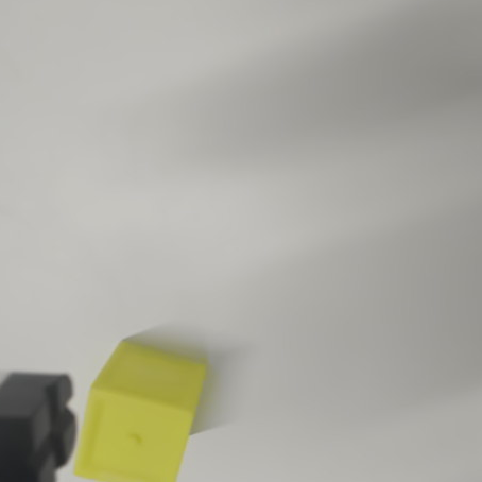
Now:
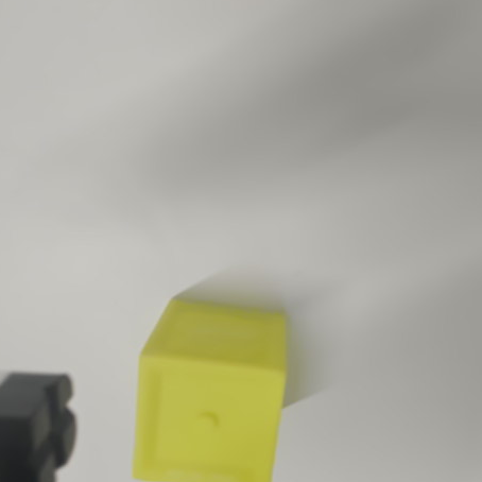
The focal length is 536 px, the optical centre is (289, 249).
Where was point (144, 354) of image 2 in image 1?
[94, 386]
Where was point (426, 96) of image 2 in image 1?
[326, 222]
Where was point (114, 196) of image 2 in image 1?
[88, 260]
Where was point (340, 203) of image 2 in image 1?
[257, 287]
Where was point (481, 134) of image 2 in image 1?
[363, 253]
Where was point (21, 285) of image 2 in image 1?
[7, 315]
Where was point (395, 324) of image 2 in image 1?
[288, 380]
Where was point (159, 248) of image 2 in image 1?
[117, 302]
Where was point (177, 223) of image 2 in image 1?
[134, 286]
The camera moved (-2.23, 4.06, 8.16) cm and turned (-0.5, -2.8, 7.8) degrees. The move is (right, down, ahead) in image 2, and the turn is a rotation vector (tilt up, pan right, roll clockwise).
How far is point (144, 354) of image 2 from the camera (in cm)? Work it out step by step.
Match in image 1: (94, 386)
Lens distortion: small
Corrected for the turn = (94, 386) rotated by (0.5, 2.8, -7.8) degrees = (143, 402)
Shift in y = 402 - 354 = 48 px
Pixels from centre = 402 - 249 = 153 px
Depth = (focal length * move down - pixels from centre * move ahead) / shift = (536 * 4.06 - 153 * 8.16) / 48 = (2176.16 - 1248.48) / 48 = 927.68 / 48 = 19.3 cm
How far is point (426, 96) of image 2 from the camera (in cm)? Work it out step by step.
Match in image 1: (326, 222)
Lens distortion: small
Corrected for the turn = (326, 222) rotated by (0.5, 2.8, -7.8) degrees = (348, 211)
Shift in y = 211 - 96 = 115 px
Pixels from centre = 211 - 249 = -38 px
Depth = (focal length * move down - pixels from centre * move ahead) / shift = (536 * 4.06 - (-38) * 8.16) / 115 = (2176.16 - (-310.08)) / 115 = 2486.24 / 115 = 21.6 cm
